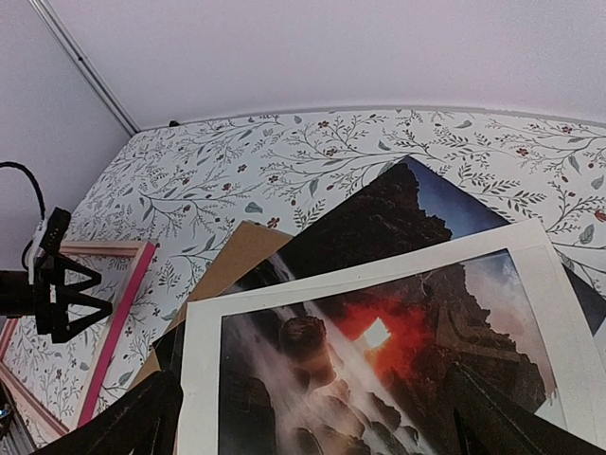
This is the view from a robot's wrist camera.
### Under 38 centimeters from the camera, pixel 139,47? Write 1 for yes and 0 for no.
0

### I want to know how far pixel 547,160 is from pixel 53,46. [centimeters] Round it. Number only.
106

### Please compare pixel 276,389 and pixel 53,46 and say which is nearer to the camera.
pixel 276,389

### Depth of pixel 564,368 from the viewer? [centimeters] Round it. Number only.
19

